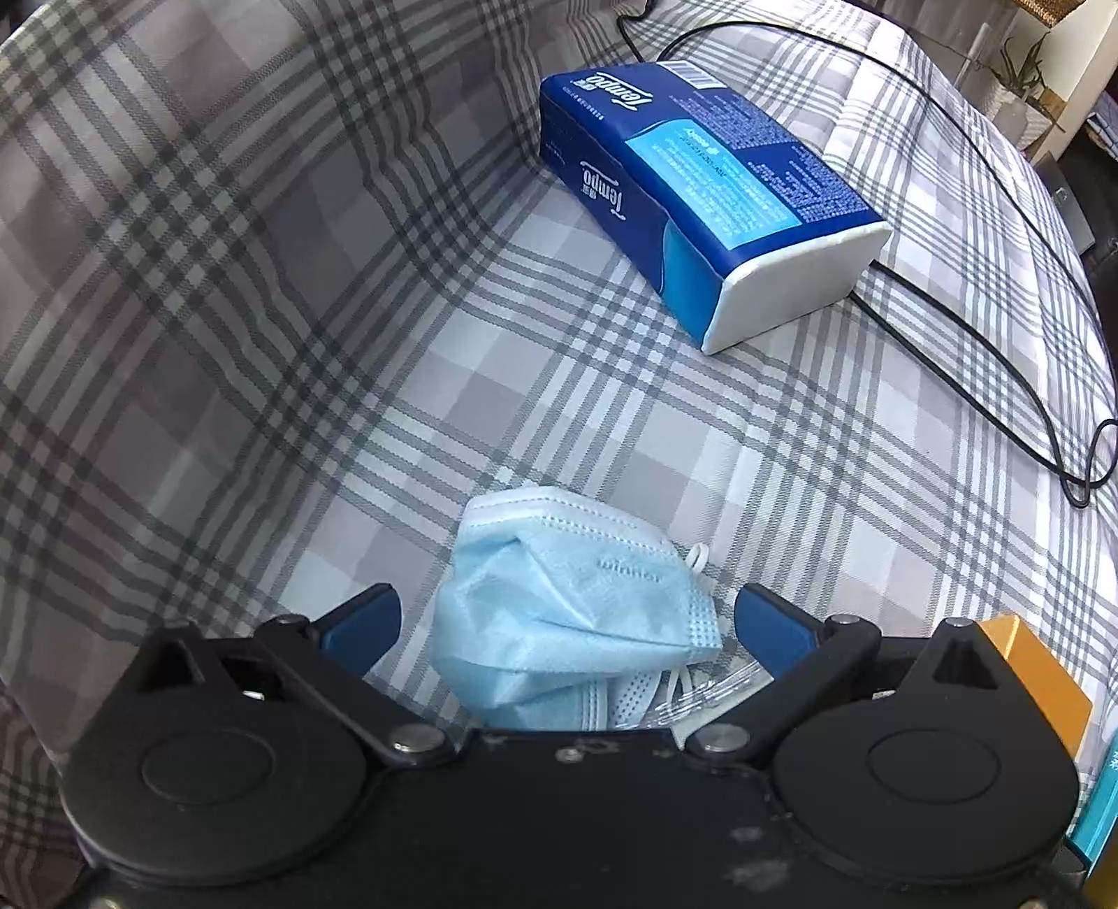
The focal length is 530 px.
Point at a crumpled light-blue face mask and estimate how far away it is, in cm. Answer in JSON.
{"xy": [567, 616], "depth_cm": 14.5}
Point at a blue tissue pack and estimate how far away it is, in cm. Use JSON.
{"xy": [699, 196], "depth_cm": 17.8}
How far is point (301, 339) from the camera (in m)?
0.176
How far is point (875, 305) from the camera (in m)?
0.235
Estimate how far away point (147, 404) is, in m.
0.123
